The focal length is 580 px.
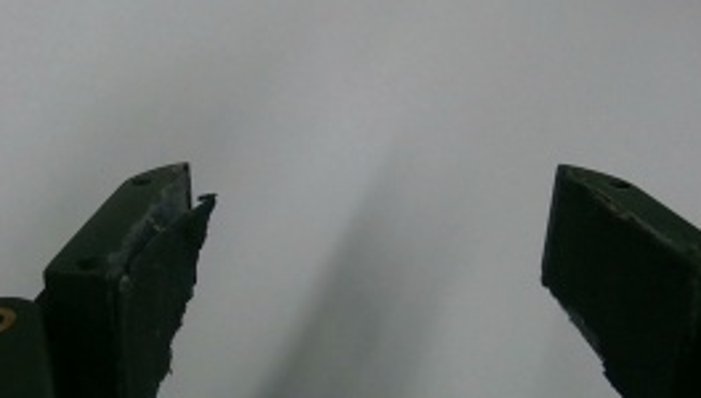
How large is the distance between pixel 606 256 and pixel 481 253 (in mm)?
88

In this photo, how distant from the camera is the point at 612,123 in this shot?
0.667 ft

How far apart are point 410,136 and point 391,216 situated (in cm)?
2.9

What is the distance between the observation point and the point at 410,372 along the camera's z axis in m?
0.16

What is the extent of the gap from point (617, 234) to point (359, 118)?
0.11 metres

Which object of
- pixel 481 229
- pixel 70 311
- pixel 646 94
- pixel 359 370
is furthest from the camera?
pixel 646 94

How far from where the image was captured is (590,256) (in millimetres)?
92

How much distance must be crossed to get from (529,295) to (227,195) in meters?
0.09

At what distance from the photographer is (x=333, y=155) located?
182mm

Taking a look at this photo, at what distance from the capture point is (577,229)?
0.10 meters

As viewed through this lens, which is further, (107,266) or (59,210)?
(59,210)

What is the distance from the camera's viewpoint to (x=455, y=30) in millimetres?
210

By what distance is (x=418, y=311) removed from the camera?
16.6cm

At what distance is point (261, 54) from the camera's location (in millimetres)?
193

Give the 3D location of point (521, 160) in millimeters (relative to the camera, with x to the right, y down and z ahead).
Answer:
(56, -13, 192)

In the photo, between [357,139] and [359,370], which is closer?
[359,370]

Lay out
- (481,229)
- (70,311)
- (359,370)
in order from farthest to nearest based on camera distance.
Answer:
1. (481,229)
2. (359,370)
3. (70,311)

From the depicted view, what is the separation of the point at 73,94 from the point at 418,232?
0.383 feet

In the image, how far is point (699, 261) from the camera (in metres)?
0.07

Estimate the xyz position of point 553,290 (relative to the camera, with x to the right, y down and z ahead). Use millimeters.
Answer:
(35, 16, 103)

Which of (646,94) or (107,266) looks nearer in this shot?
(107,266)

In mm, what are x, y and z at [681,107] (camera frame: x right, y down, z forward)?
(119, -33, 211)

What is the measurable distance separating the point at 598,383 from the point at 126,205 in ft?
0.46
